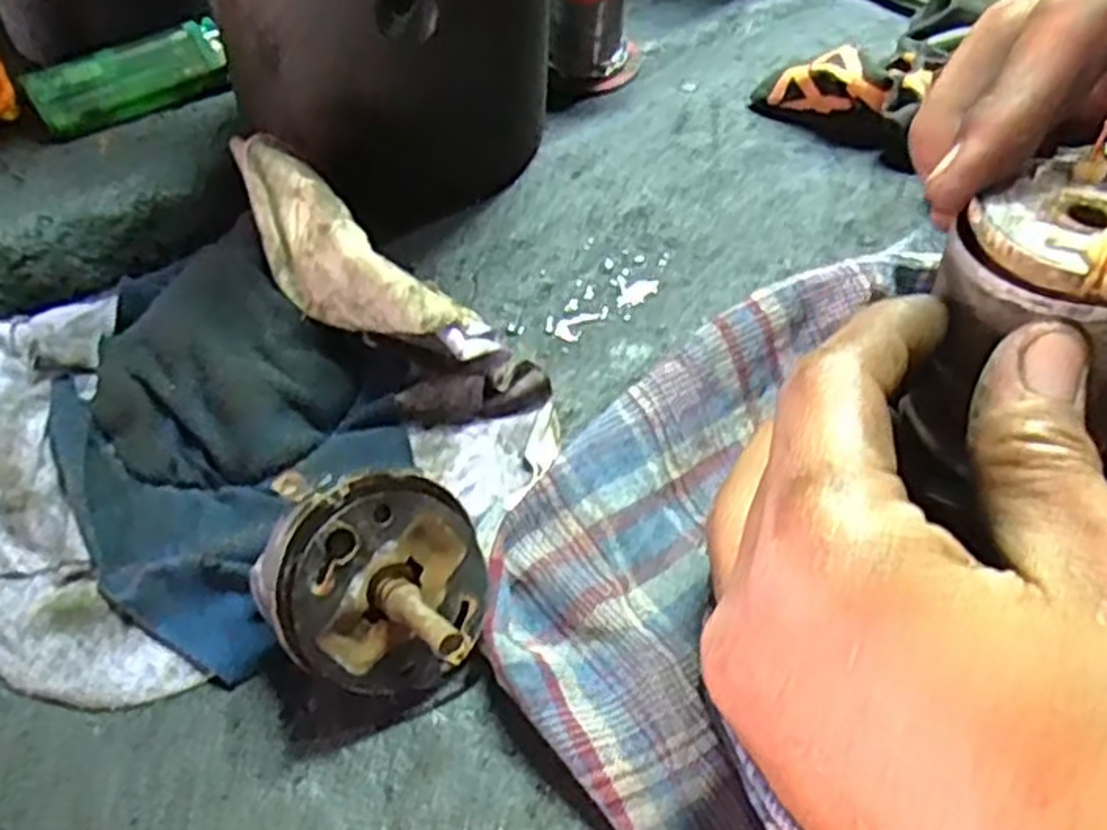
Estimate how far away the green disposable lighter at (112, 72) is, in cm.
33.6
